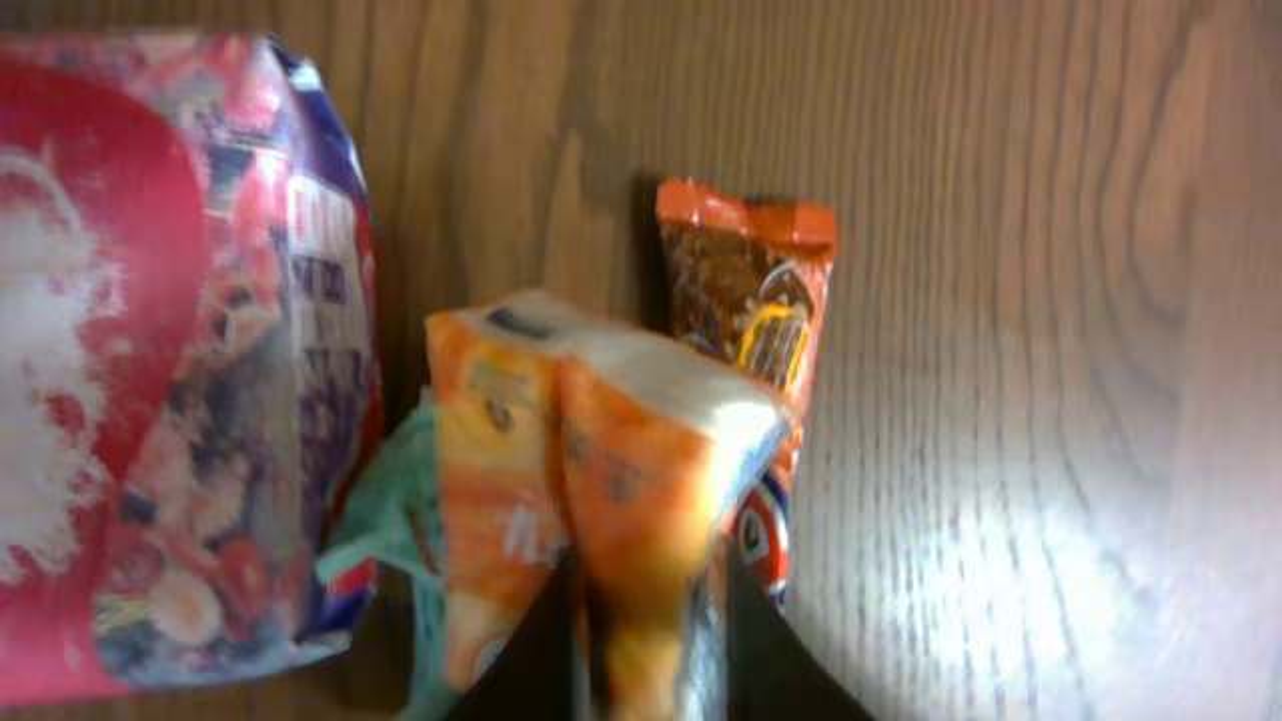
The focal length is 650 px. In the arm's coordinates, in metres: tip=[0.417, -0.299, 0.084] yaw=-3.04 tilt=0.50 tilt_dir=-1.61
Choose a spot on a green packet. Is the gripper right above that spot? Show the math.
Green packet: at (389, 523)
Going straight down, the gripper lands at: (633, 596)
Offset right in the image ≈ -0.050 m
Offset up in the image ≈ 0.001 m
Image right, in the arm's axes = (cos(yaw), sin(yaw)) = (cos(-3.04), sin(-3.04)) = (-0.995, -0.101)
Image up, in the arm's axes = (-sin(yaw), cos(yaw)) = (0.101, -0.995)
Move = offset right × image right + offset up × image up = -0.050 × (-0.995, -0.101) + 0.001 × (0.101, -0.995) = (0.050, 0.004) m
Target = tip + move = (0.417, -0.299) + (0.050, 0.004) = (0.467, -0.295) m
Length of the move = √(0.050² + 0.004²) = 0.050 m
Lined up (within 0.02 m)? 0.050 ≥ 0.02, so no
